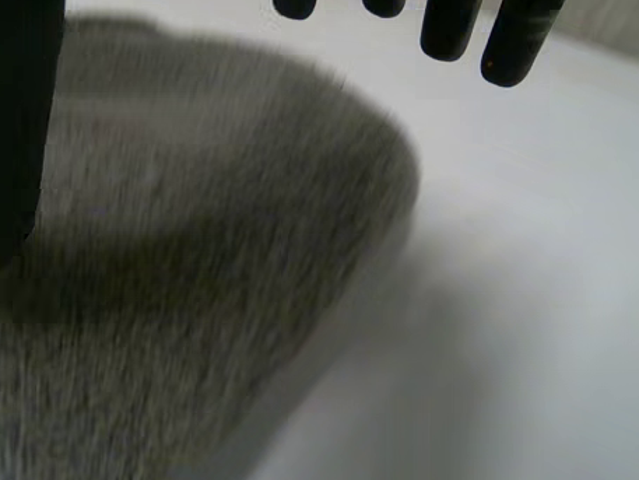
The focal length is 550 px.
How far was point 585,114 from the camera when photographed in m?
0.49

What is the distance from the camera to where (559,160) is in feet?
1.35

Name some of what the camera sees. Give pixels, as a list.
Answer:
- towel (196, 240)

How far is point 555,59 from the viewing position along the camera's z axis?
1.930ft

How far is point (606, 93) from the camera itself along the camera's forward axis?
0.54m

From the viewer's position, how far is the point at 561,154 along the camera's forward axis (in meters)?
0.42
